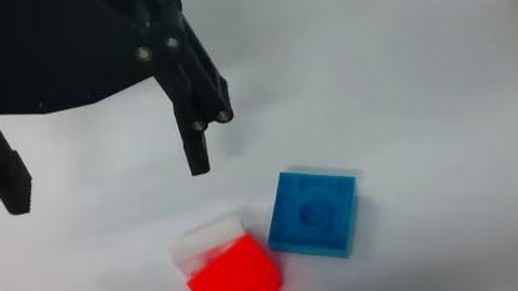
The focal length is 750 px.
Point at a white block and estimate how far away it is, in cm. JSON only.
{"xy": [206, 241], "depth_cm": 30.0}
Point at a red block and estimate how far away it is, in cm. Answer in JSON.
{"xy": [241, 276], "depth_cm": 29.0}
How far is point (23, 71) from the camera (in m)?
0.223
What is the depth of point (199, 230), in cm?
31.8
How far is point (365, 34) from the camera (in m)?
0.342
